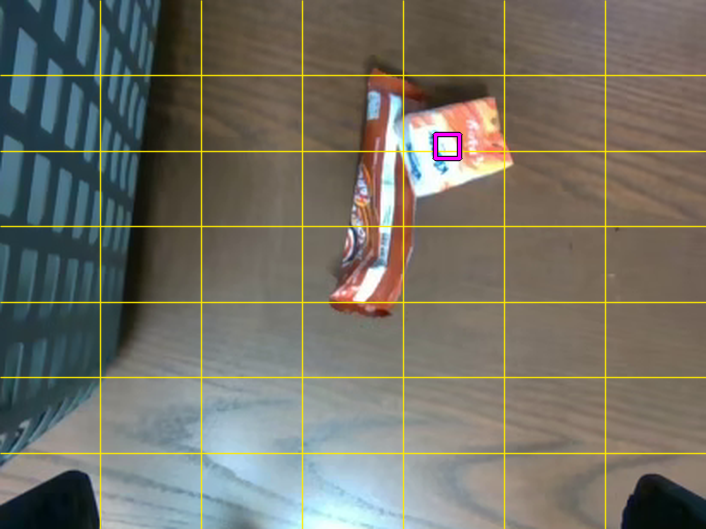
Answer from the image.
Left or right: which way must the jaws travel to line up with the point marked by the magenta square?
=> right
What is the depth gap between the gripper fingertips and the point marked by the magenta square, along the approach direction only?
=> 302 millimetres
